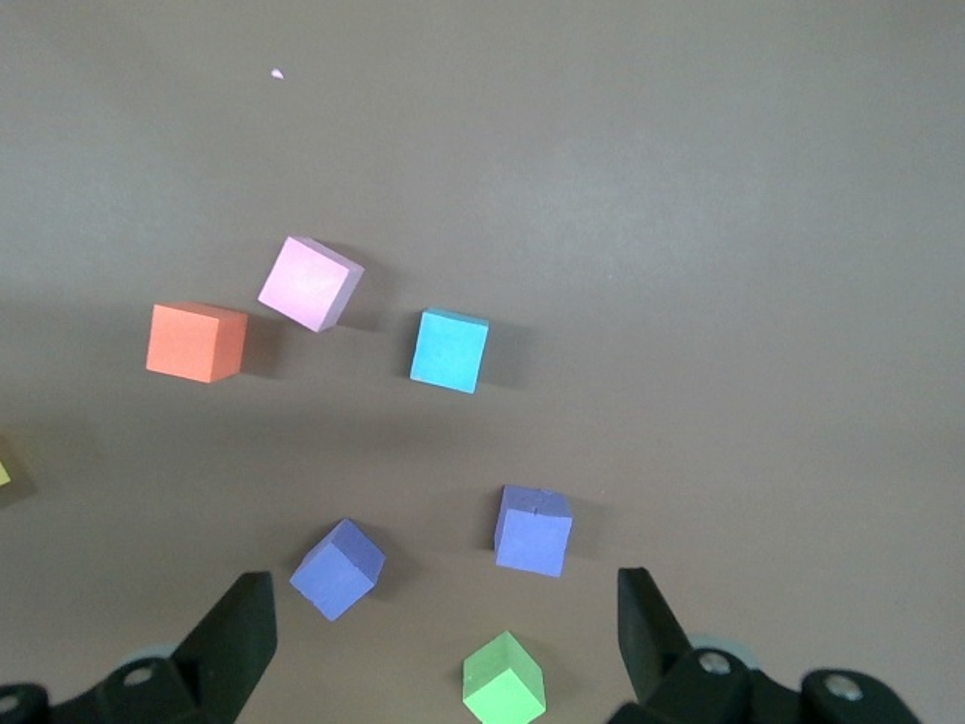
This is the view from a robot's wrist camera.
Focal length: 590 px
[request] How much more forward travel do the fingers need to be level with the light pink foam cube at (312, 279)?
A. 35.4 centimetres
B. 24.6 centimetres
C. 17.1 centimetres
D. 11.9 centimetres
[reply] A
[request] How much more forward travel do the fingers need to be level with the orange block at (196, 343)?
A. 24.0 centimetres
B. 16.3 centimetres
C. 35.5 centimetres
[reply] C
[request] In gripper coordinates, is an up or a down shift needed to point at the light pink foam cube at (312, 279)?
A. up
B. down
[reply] A
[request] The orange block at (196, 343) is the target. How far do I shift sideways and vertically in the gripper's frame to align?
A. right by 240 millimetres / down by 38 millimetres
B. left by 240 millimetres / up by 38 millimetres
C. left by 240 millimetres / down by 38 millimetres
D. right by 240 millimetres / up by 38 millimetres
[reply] B
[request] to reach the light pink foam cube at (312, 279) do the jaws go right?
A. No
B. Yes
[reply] A
